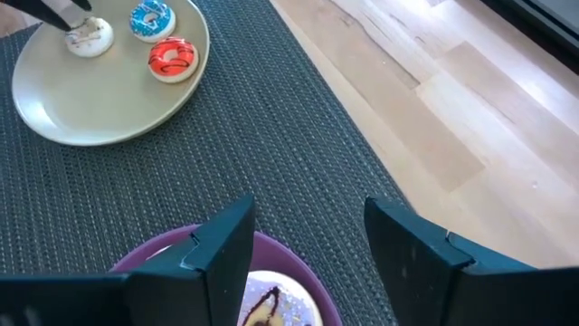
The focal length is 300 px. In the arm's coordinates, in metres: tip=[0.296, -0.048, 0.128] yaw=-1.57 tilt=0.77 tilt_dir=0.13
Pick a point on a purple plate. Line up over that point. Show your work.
Purple plate: pixel (274, 258)
Spot straight below the gripper: (321, 254)
Gap right in the picture ≈ -0.033 m
Gap up in the picture ≈ -0.006 m
Picture right, in the arm's axes = (cos(yaw), sin(yaw)) = (cos(-1.57), sin(-1.57)) = (0.001, -1.000)
Picture up, in the arm's axes = (-sin(yaw), cos(yaw)) = (1.000, 0.001)
Move = gap right × picture right + gap up × picture up = -0.033 × (0.001, -1.000) + (-0.006) × (1.000, 0.001) = (-0.006, 0.033) m
Target = tip + move = (0.296, -0.048) + (-0.006, 0.033) = (0.290, -0.015) m
Length of the move = √((-0.006)² + 0.033²) = 0.034 m
Lined up before the move (within 0.02 m)? 0.034 ≥ 0.02, so no
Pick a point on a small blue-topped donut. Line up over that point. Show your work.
Small blue-topped donut: pixel (154, 19)
Spot straight below the gripper: (321, 254)
Gap right in the picture ≈ -0.166 m
Gap up in the picture ≈ 0.234 m
Picture right, in the arm's axes = (cos(yaw), sin(yaw)) = (cos(-1.57), sin(-1.57)) = (0.001, -1.000)
Picture up, in the arm's axes = (-sin(yaw), cos(yaw)) = (1.000, 0.001)
Move = gap right × picture right + gap up × picture up = -0.166 × (0.001, -1.000) + 0.234 × (1.000, 0.001) = (0.234, 0.166) m
Target = tip + move = (0.296, -0.048) + (0.234, 0.166) = (0.530, 0.118) m
Length of the move = √(0.234² + 0.166²) = 0.287 m
Lined up before the move (within 0.02 m)? 0.287 ≥ 0.02, so no
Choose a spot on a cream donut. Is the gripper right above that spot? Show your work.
Cream donut: pixel (89, 40)
Spot straight below the gripper: (321, 254)
Gap right in the picture ≈ -0.237 m
Gap up in the picture ≈ 0.214 m
Picture right, in the arm's axes = (cos(yaw), sin(yaw)) = (cos(-1.57), sin(-1.57)) = (0.001, -1.000)
Picture up, in the arm's axes = (-sin(yaw), cos(yaw)) = (1.000, 0.001)
Move = gap right × picture right + gap up × picture up = -0.237 × (0.001, -1.000) + 0.214 × (1.000, 0.001) = (0.214, 0.237) m
Target = tip + move = (0.296, -0.048) + (0.214, 0.237) = (0.510, 0.189) m
Length of the move = √(0.214² + 0.237²) = 0.319 m
Lined up (within 0.02 m)? 0.319 ≥ 0.02, so no
